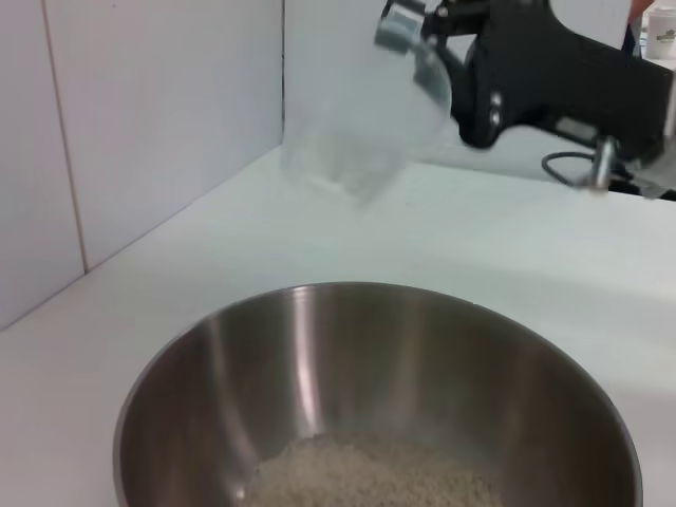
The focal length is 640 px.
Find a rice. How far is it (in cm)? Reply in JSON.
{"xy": [369, 481], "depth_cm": 36.3}
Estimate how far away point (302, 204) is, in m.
0.705
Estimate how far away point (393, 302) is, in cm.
39.0
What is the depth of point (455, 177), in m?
0.791
